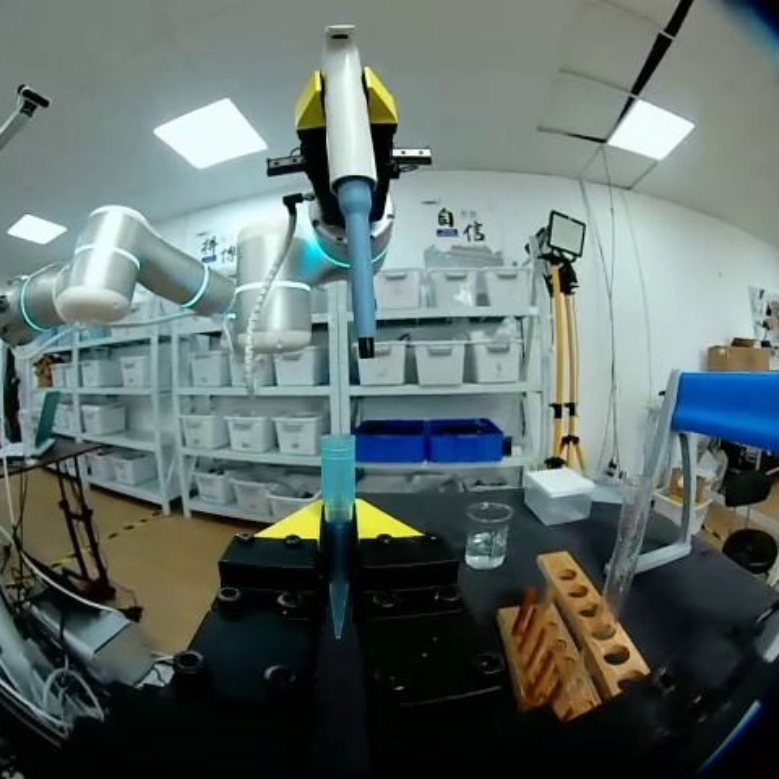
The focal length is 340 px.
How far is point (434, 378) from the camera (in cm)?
176.6
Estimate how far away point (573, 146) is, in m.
1.619
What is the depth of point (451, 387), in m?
1.758
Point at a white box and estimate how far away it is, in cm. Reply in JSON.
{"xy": [253, 434], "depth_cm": 208.8}
